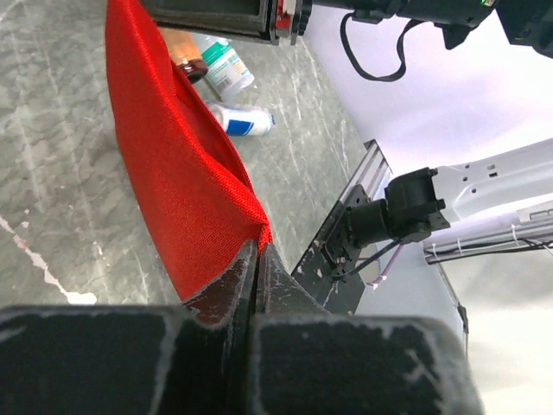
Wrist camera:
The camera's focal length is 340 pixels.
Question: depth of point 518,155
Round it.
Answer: 38 cm

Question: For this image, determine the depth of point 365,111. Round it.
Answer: 74 cm

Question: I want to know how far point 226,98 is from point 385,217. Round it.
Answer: 27 cm

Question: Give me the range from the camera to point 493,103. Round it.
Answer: 62 cm

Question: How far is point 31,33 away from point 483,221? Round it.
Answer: 81 cm

